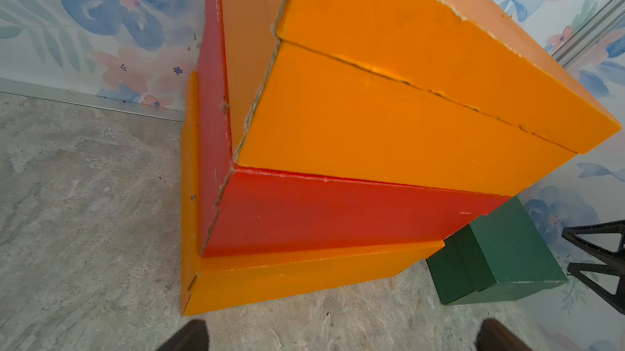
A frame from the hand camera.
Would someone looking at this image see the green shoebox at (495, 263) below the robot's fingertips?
No
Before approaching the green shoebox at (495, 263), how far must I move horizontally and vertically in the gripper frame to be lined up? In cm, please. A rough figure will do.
Right by 24 cm, down by 25 cm
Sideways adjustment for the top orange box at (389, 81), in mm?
Right by 22 mm
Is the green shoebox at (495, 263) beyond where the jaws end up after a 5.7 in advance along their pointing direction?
Yes
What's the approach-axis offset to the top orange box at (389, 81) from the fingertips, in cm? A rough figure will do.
About 8 cm
